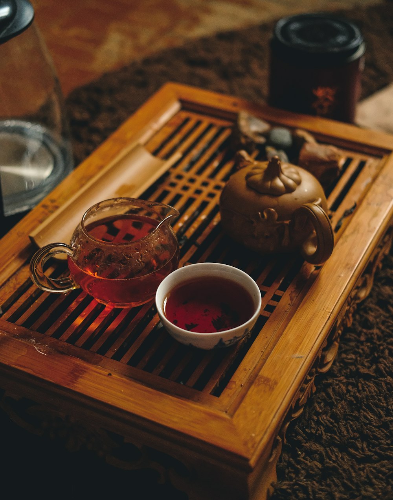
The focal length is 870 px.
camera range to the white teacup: 26.2 inches
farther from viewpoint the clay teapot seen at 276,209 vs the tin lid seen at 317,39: The tin lid
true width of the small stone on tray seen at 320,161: 1.6 inches
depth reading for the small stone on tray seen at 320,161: 30.6 inches
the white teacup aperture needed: 3.1 inches
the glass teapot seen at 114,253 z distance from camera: 25.6 inches
